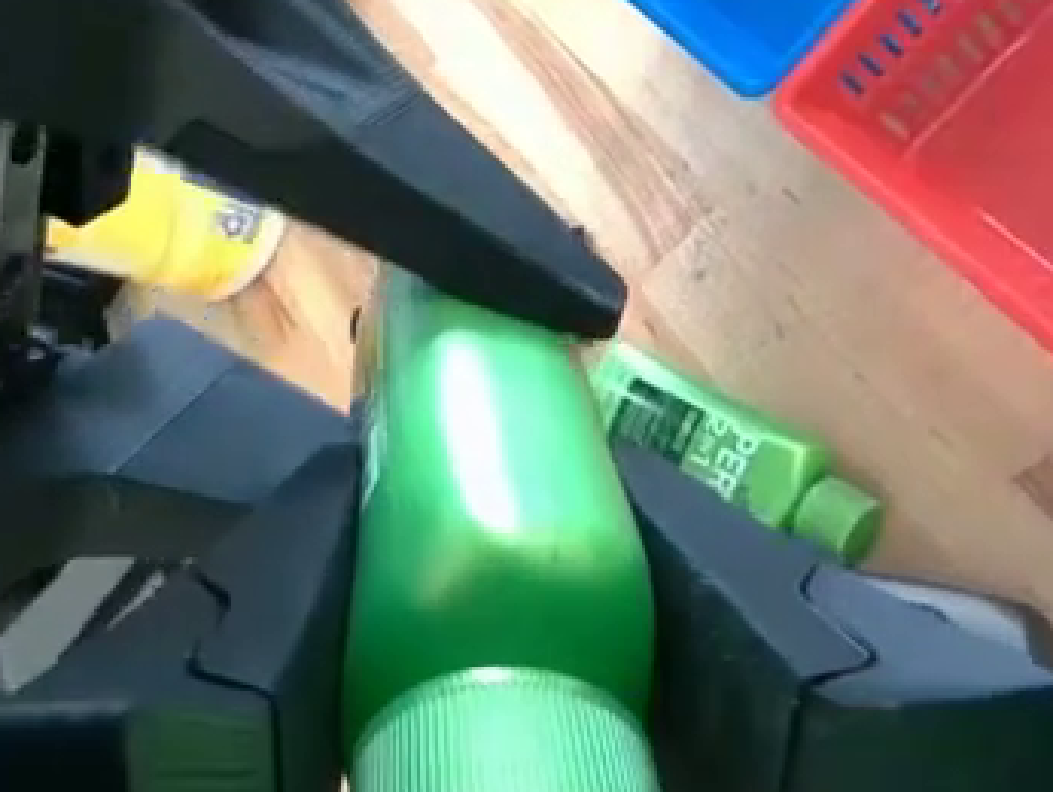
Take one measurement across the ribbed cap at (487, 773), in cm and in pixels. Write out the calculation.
True span: about 2.0 cm
Edges: (354, 773), (652, 773)
Apparent span = 652 - 354 = 298 px
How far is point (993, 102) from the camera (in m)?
0.285
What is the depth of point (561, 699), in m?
0.068
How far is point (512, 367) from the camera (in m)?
0.098
